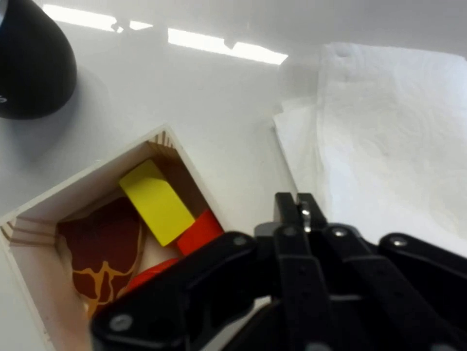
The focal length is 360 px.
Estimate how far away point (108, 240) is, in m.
0.273
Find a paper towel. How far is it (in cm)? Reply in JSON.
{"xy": [386, 144], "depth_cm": 27.6}
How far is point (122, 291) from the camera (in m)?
0.266
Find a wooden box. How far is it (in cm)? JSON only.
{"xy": [27, 227], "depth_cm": 24.4}
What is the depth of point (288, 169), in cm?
28.9
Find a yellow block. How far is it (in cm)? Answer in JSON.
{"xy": [163, 211], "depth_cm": 25.6}
